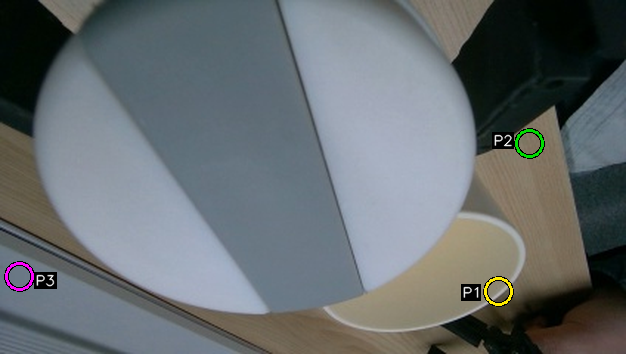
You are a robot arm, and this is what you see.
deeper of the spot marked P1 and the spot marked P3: spot marked P3
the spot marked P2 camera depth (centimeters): 20.6
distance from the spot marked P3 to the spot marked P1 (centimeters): 29.5
